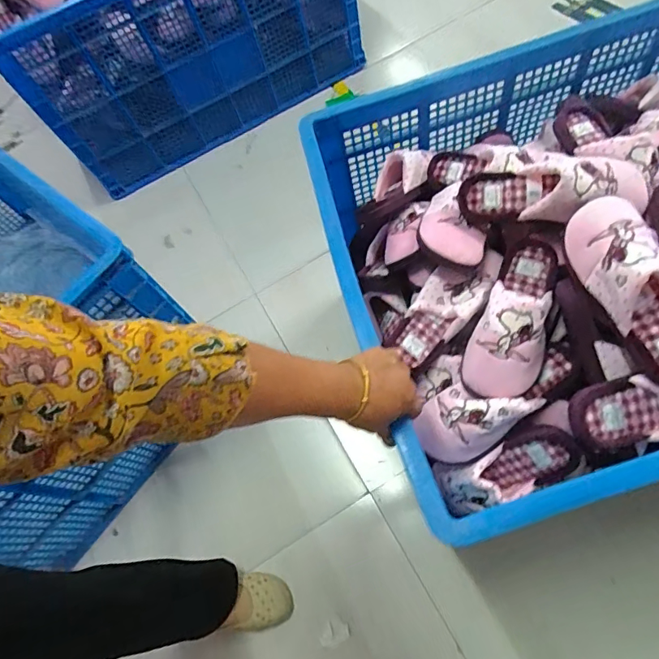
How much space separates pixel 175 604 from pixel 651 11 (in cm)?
124.6

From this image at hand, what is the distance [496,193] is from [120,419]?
1.876 feet

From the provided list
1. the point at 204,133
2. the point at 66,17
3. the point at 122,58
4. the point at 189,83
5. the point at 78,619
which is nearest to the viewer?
the point at 78,619

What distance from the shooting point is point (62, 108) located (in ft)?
3.789

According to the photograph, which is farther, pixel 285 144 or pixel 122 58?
pixel 285 144

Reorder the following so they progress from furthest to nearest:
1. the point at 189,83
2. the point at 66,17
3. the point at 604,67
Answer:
1. the point at 189,83
2. the point at 66,17
3. the point at 604,67

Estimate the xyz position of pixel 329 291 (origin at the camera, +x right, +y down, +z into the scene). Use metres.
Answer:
(0.000, -0.101, 1.201)

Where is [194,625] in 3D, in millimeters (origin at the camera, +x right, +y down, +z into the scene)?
(-228, 500, 794)

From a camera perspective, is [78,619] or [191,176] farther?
[191,176]

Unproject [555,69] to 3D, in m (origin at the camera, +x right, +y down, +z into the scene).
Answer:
(0.393, -0.453, 0.760)

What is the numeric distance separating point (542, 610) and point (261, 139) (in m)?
1.496

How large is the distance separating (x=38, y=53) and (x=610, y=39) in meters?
1.190

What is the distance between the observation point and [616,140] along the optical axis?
2.047 ft

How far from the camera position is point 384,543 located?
97.8 centimetres

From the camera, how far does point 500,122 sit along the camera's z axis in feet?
2.740

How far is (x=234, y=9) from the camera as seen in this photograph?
47.92 inches

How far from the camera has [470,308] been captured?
64.3cm

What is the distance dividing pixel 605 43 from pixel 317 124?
1.670ft

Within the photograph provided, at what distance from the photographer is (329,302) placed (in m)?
1.210

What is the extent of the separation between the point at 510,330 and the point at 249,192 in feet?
4.100

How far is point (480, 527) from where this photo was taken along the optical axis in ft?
1.477

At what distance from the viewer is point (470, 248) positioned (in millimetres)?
632
